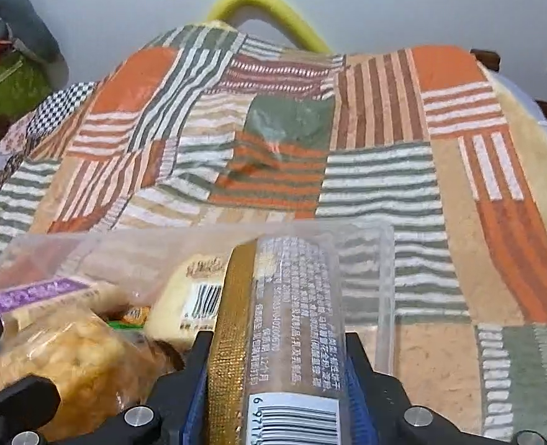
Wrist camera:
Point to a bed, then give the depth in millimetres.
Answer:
(521, 188), 319 mm
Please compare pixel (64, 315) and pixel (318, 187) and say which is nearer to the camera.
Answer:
pixel (64, 315)
